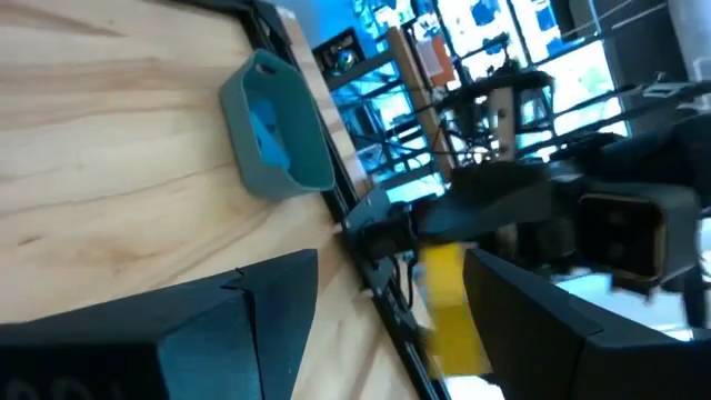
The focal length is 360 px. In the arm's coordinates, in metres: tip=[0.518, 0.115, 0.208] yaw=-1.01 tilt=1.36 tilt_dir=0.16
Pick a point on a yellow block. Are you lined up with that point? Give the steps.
Yellow block: pixel (456, 346)
Where the gripper would land if lowered vertically: (27, 380)
Offset right in the picture ≈ 0.020 m
Offset up in the picture ≈ -0.019 m, after correcting for the viewing angle (in raw pixels, the point is above the landing spot)
Picture right, in the arm's axes = (cos(yaw), sin(yaw)) = (cos(-1.01), sin(-1.01)) = (0.532, -0.847)
Picture up, in the arm's axes = (-sin(yaw), cos(yaw)) = (0.847, 0.532)
Move = offset right × picture right + offset up × picture up = 0.020 × (0.532, -0.847) + (-0.019) × (0.847, 0.532) = (-0.005, -0.027) m
Goal = tip + move = (0.518, 0.115) + (-0.005, -0.027) = (0.513, 0.088) m
Length of the move = √((-0.005)² + (-0.027)²) = 0.027 m
Lined up (within 0.02 m)? 0.027 ≥ 0.02, so no
